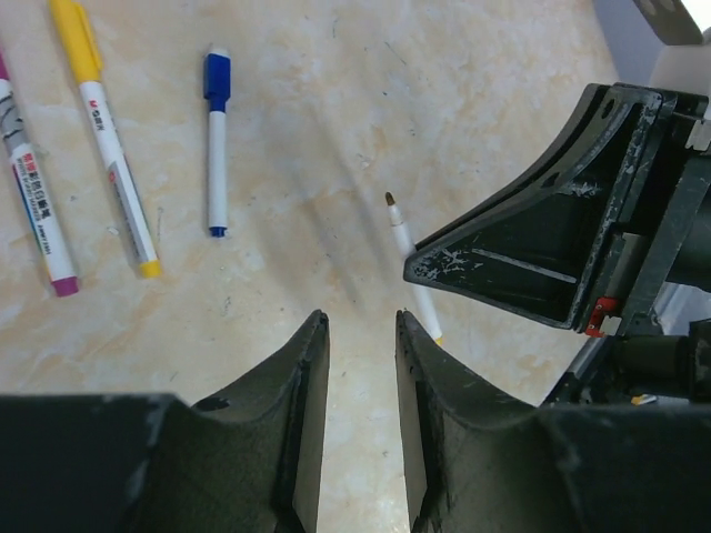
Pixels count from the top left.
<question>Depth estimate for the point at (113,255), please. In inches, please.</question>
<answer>Roughly 8.5 in.</answer>
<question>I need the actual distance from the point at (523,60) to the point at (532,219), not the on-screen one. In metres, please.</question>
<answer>Looks like 0.331 m.</answer>
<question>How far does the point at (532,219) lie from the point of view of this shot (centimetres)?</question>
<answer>18.7 cm from the camera.</answer>
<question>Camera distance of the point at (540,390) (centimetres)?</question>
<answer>I'd say 39.9 cm.</answer>
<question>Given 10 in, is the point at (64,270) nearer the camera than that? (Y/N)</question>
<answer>Y</answer>
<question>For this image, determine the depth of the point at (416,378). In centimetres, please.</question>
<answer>Looks like 9.3 cm.</answer>
